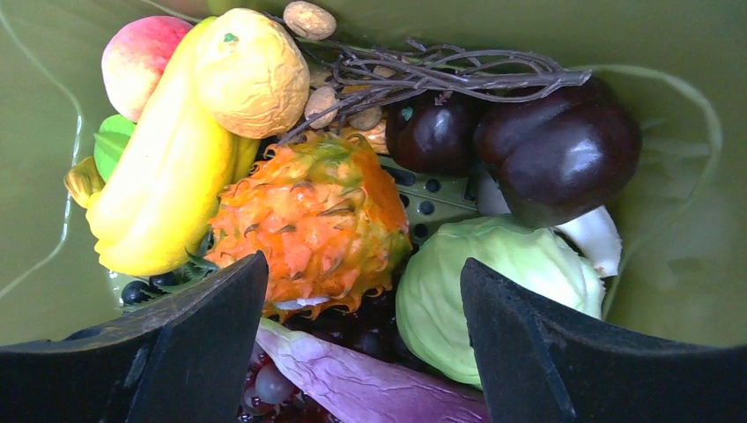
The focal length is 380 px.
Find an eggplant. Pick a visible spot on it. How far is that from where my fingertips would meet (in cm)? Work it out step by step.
Where the fingertips would meet: pixel (361, 263), depth ≈ 14.9 cm
Eggplant: pixel (558, 143), depth ≈ 14.5 cm
Forward = object depth − fingertip depth = 14.5 − 14.9 = -0.4 cm
Right of the fingertips ≈ 7.5 cm
Down from the fingertips ≈ -4.6 cm
Straight-line distance = √(forward² + right² + down²) = √((-0.4)² + 7.5² + (-4.6)²) = 8.8 cm
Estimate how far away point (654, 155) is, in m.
0.155
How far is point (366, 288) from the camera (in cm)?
18.9
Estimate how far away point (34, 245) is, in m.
0.260
